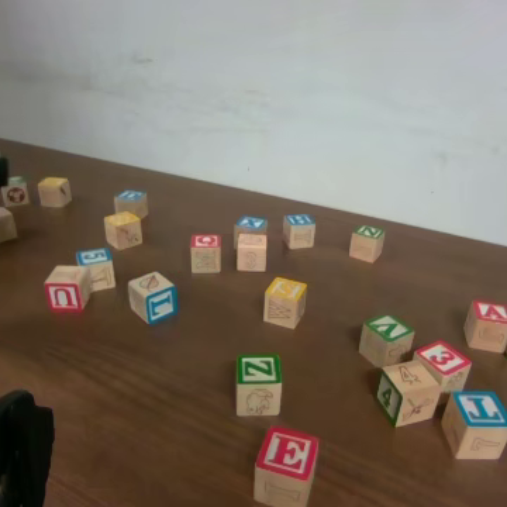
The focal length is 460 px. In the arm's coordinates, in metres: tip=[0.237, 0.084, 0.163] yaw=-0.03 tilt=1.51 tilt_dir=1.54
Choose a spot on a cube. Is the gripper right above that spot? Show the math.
Cube: at (478, 427)
Spot straight below the gripper: below the picture
Offset right in the picture ≈ 0.136 m
Offset up in the picture ≈ 0.134 m
Picture right, in the arm's axes = (cos(yaw), sin(yaw)) = (cos(-0.03), sin(-0.03)) = (1.000, -0.030)
Picture up, in the arm's axes = (-sin(yaw), cos(yaw)) = (0.030, 1.000)
Move = offset right × picture right + offset up × picture up = 0.136 × (1.000, -0.030) + 0.134 × (0.030, 1.000) = (0.140, 0.130) m
Goal = tip + move = (0.237, 0.084) + (0.140, 0.130) = (0.377, 0.214) m
Distance to move = √(0.140² + 0.130²) = 0.191 m
Lined up (within 0.02 m)? 0.191 ≥ 0.02, so no
